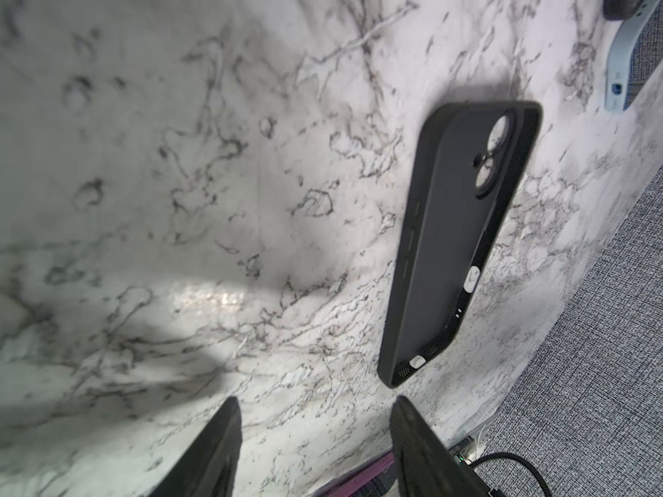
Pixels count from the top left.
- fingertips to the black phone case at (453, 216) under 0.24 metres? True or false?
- True
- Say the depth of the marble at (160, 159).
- Around 0.061 metres
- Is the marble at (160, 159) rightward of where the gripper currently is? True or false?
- False
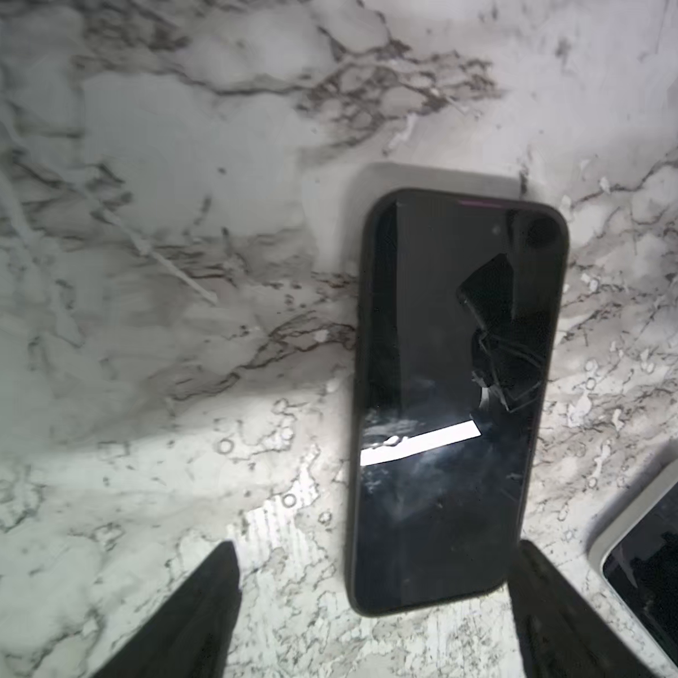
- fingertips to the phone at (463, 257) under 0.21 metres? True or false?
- True
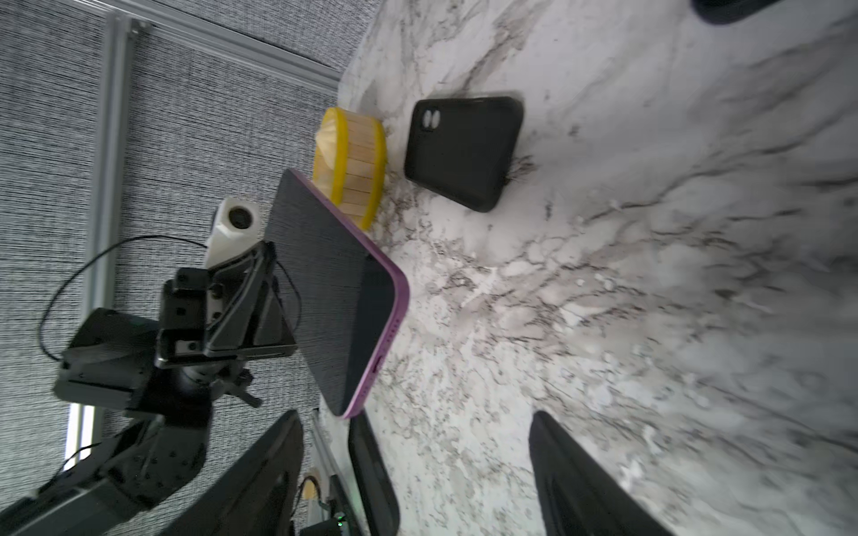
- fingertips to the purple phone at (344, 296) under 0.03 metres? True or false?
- False
